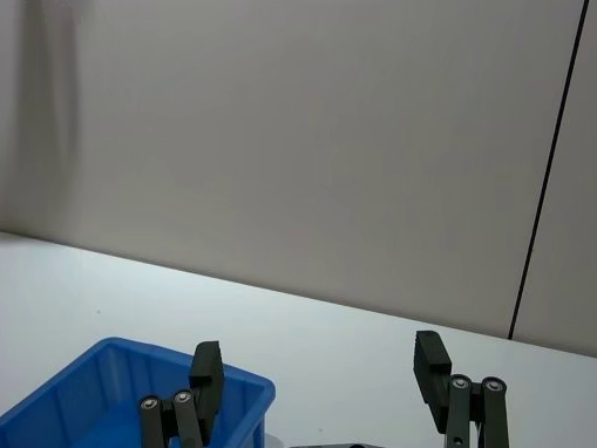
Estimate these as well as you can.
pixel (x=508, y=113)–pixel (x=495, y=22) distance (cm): 8.8
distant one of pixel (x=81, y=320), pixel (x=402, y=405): pixel (x=81, y=320)
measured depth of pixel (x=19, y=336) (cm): 54.8
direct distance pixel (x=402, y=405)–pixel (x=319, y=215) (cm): 24.9
